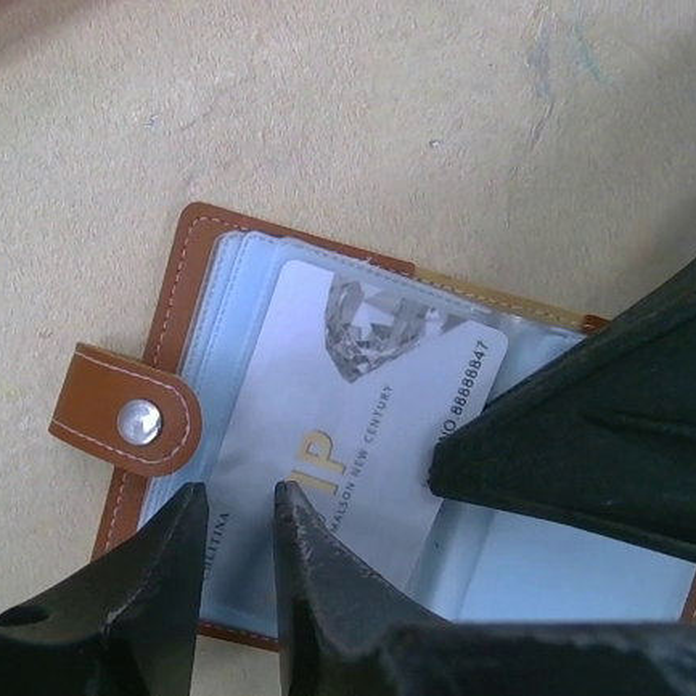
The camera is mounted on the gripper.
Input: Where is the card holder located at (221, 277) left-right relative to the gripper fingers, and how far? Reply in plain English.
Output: It's 4 mm left.
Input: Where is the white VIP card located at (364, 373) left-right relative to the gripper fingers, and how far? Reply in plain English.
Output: It's 30 mm right.
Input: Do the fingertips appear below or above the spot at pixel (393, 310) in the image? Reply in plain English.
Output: The fingertips appear below the spot at pixel (393, 310) in the image.
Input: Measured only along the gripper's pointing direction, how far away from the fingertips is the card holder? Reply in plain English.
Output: 40 mm more.
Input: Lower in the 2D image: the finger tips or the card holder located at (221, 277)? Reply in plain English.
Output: The finger tips are lower in the 2D image.
